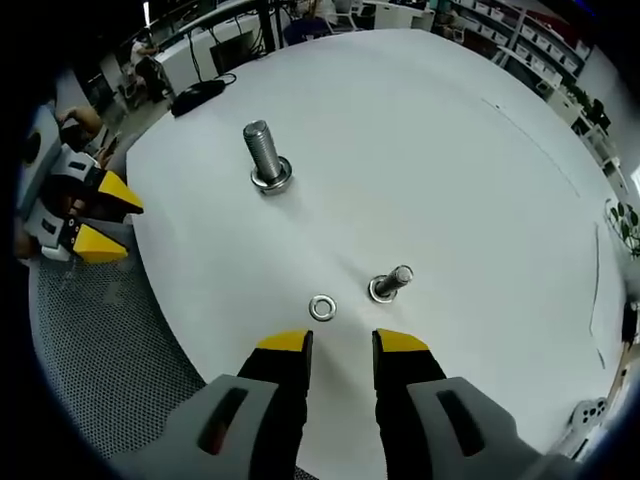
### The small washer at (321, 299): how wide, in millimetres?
19 millimetres or so.

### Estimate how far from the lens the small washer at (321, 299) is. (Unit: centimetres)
About 14.8 centimetres from the camera.

